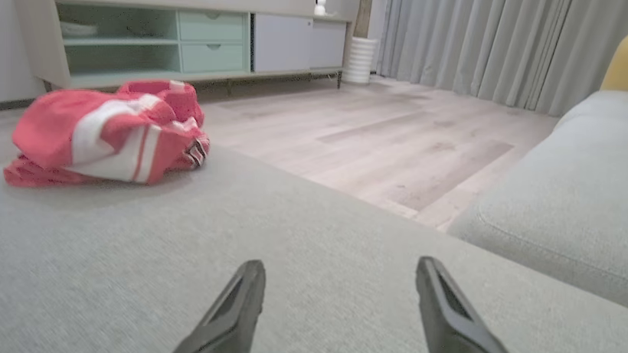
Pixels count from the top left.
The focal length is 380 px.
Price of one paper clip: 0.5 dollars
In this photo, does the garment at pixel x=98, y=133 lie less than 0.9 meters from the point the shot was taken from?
yes

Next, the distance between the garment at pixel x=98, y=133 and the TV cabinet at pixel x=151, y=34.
2.08 meters

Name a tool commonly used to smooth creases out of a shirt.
An iron

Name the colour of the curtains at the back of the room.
The curtains are grey.

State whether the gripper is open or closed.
Open

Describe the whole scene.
A two-fingered gripper is held above a grey fabric surface, with a crumpled red and white cloth item lying on the left. Behind it are a pale wood-look floor, a low cabinet with light green and white sections, and long curtains. More grey upholstery is visible on the right.

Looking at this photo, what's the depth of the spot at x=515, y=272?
0.30 meters

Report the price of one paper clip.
0.5 dollars

